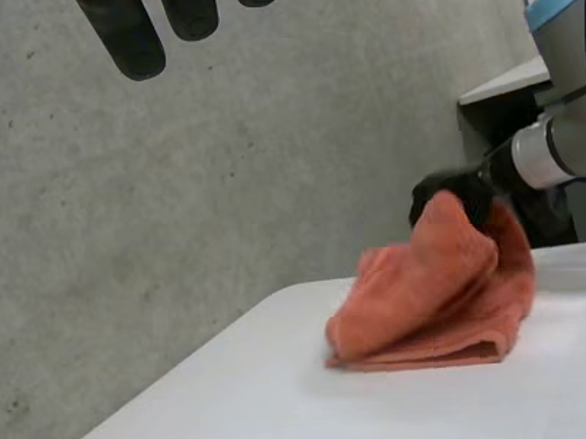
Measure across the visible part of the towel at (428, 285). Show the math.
Physical size ≈ 15.8 cm
Edges: (424, 206), (433, 366)
Apparent size = √((433 − 424)² + (366 − 206)²) = 160 px
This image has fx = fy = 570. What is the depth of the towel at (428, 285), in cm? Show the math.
Depth = focal length × physical size / apparent size = 570 × 15.8 / 160 = 56.3 cm
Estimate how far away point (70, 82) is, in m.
0.73
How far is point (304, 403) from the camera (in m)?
0.56
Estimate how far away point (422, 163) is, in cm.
151.1
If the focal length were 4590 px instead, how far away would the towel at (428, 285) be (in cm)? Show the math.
Depth = focal length × physical size / apparent size = 4590 × 15.8 / 160 = 453.3 cm
